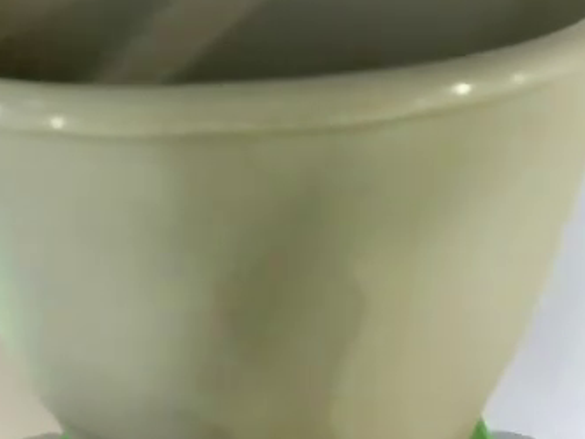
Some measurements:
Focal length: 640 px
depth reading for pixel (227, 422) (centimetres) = 6.8
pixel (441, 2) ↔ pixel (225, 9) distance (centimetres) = 4.1
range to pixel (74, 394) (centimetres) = 7.1
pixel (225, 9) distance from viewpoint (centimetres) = 11.7
